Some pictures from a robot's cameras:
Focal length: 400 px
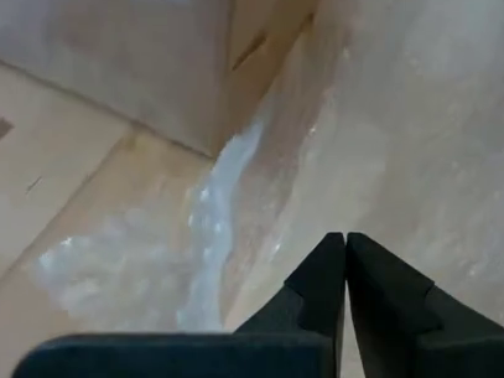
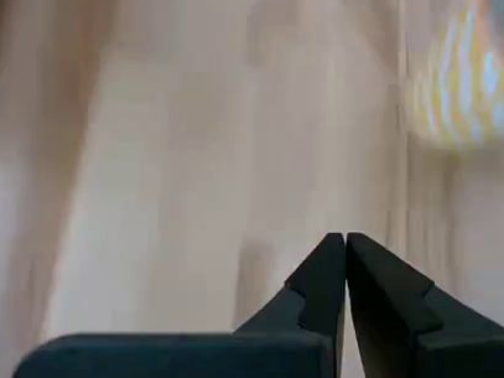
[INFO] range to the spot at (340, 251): 3.5 inches
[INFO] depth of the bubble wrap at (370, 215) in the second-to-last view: 8.4 inches
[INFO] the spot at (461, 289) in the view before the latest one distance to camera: 7.9 inches
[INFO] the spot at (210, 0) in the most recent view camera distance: 9.9 inches
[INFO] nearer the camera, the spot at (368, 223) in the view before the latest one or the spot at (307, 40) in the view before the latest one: the spot at (368, 223) in the view before the latest one
